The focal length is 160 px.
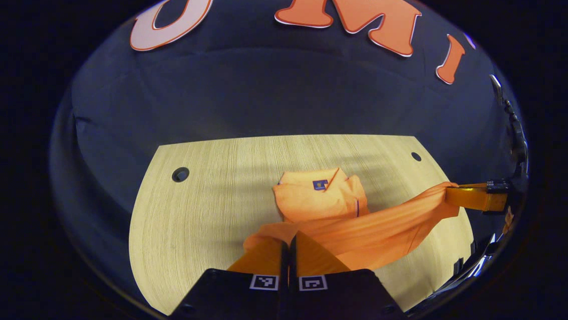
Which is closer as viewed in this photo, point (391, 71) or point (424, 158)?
point (391, 71)

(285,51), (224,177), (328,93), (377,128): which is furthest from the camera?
(377,128)

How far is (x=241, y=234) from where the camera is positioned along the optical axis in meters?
0.30

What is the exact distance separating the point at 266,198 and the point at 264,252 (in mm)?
277

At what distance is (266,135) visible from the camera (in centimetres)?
48.7

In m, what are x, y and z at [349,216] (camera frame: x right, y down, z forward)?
(0.152, 0.149, 0.327)

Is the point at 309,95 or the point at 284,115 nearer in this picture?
the point at 309,95

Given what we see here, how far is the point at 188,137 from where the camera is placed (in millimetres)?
456

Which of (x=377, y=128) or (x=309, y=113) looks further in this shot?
(x=377, y=128)

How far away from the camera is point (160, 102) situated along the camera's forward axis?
0.33 m

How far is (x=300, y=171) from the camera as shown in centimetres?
44.8

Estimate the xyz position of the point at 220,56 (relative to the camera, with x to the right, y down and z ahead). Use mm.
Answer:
(-143, -262, 266)

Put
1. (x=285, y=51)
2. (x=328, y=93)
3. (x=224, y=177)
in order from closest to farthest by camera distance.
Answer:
(x=285, y=51)
(x=328, y=93)
(x=224, y=177)

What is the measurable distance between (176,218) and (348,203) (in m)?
0.43

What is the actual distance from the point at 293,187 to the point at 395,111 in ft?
1.43

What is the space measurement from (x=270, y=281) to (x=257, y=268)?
0.074 ft

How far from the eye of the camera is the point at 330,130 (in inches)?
19.33

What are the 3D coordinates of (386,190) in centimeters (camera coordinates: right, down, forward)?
(28.2, 9.3, 36.7)

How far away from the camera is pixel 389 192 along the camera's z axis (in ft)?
1.18

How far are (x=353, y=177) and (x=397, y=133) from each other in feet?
1.06

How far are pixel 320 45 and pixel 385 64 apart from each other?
7.36 inches

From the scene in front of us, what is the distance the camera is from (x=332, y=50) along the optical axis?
269 mm

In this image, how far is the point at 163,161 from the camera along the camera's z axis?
45.2 centimetres
